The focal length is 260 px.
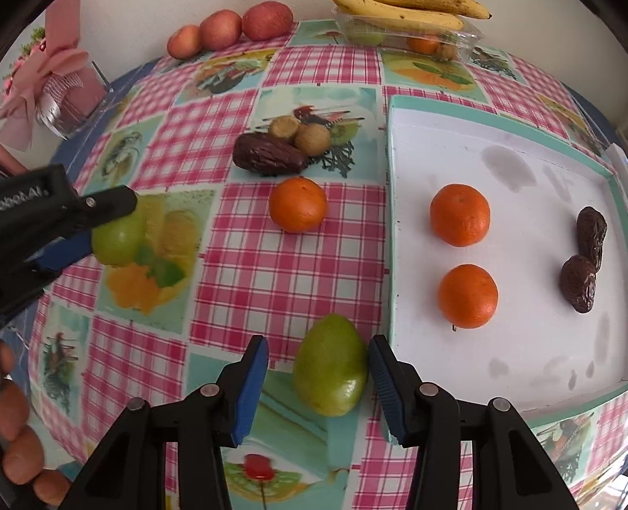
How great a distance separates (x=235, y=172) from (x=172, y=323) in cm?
12.7

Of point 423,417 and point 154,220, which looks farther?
point 154,220

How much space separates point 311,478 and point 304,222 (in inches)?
6.25

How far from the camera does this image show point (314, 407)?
11.1cm

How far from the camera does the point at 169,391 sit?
0.140 metres

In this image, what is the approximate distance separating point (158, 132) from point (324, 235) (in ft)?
0.794

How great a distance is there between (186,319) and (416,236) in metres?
0.164

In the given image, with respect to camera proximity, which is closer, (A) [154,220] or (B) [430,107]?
(B) [430,107]

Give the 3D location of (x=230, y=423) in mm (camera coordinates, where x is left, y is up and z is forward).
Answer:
(25, -50, 61)

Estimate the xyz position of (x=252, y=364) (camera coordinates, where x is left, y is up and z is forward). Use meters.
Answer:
(0.023, -0.041, 0.088)

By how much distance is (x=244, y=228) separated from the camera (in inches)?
6.94

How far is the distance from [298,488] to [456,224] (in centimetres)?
18.7

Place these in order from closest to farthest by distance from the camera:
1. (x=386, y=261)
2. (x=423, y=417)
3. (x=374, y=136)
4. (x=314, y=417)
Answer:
(x=423, y=417) → (x=314, y=417) → (x=386, y=261) → (x=374, y=136)

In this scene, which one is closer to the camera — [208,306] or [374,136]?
[208,306]

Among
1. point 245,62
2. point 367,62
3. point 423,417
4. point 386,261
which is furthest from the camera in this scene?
point 245,62

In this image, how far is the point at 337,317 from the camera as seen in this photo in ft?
0.415

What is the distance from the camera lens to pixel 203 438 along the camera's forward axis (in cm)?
5.0

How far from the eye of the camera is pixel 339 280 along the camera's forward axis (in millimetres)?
156

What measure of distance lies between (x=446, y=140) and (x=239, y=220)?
0.179 meters

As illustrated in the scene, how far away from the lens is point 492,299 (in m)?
0.111

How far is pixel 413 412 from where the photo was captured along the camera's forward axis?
0.064 m

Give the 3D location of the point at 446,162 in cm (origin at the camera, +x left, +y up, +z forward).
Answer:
(-10.3, 7.5, 17.3)

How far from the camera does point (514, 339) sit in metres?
0.125
